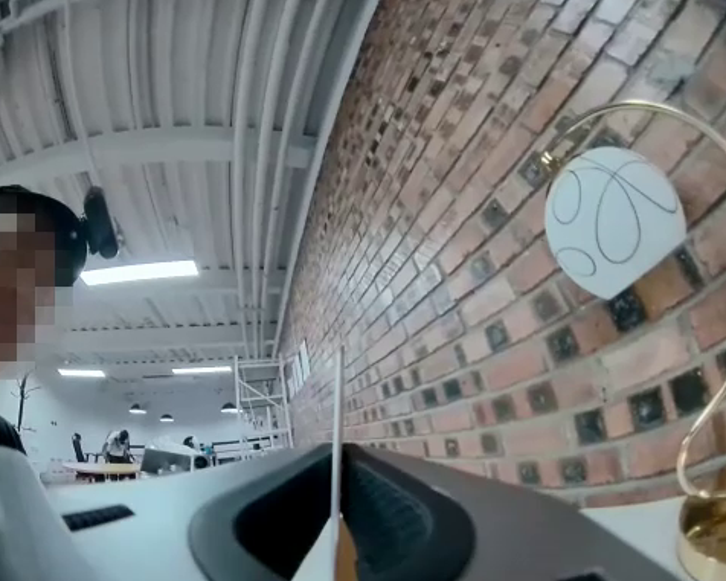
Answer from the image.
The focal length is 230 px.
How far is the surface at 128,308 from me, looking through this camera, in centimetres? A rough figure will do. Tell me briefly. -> The distance between the lens and the surface at 128,308 is 255 cm.
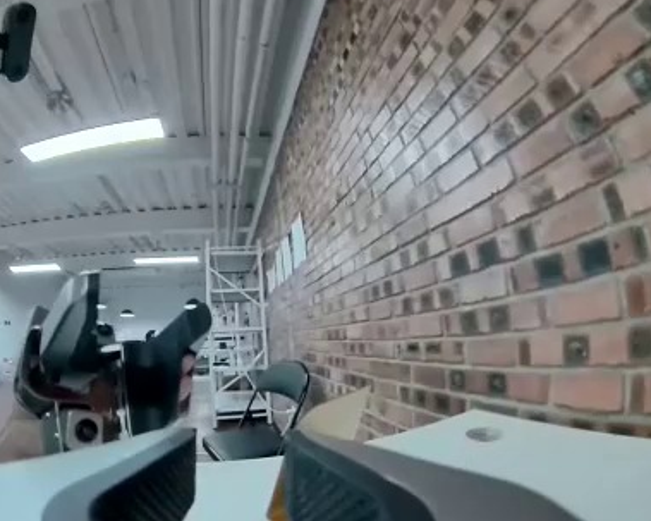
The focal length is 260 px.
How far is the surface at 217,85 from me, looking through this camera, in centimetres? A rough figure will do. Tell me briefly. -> The distance between the lens and the surface at 217,85 is 155 cm.
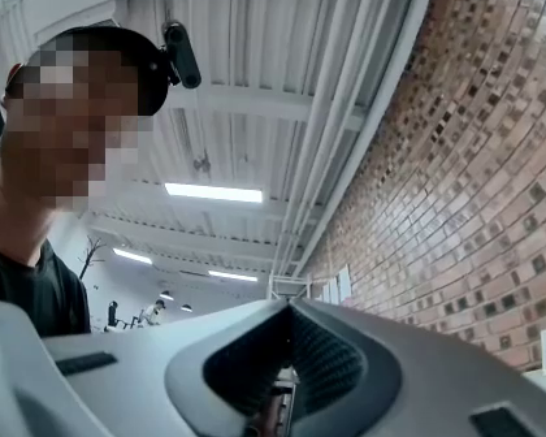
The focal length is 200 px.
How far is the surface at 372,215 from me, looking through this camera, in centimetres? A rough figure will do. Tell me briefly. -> The distance between the lens and the surface at 372,215 is 139 cm.
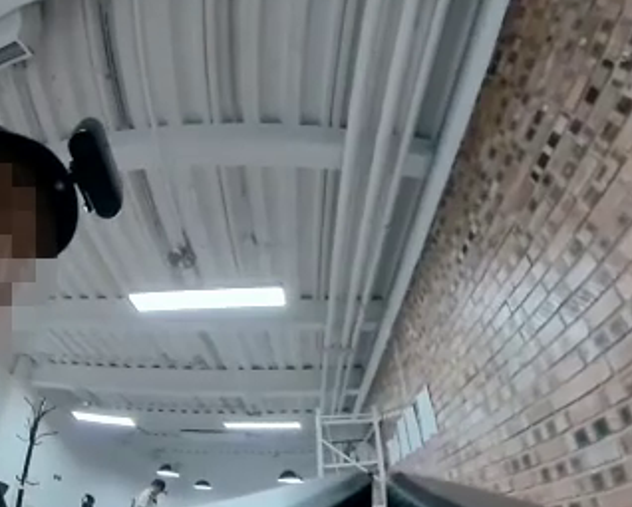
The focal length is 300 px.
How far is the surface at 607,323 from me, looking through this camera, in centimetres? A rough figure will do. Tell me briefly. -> The distance between the lens and the surface at 607,323 is 49 cm.
